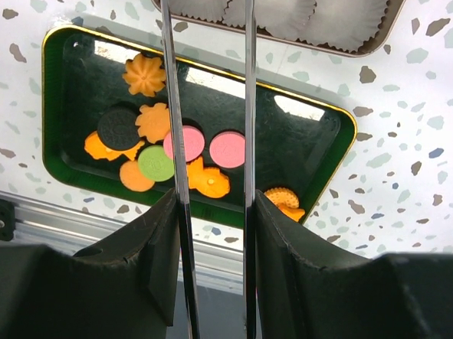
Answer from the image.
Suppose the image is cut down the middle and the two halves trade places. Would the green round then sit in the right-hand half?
yes
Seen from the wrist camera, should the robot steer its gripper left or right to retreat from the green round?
right
